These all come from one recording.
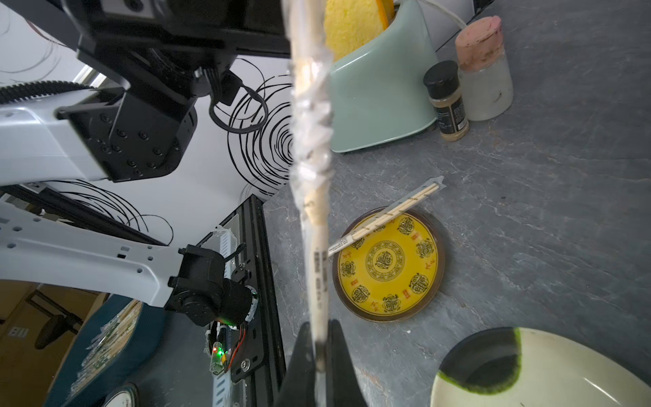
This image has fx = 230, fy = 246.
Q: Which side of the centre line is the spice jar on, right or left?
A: right
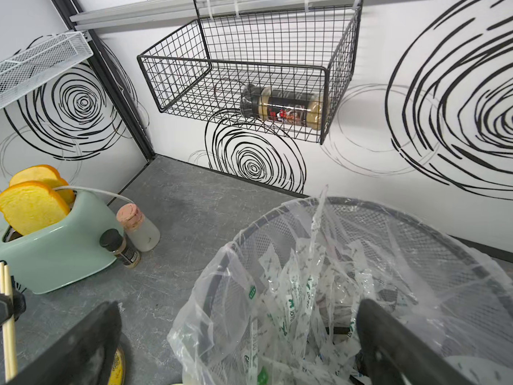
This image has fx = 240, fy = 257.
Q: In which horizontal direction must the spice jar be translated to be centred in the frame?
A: right
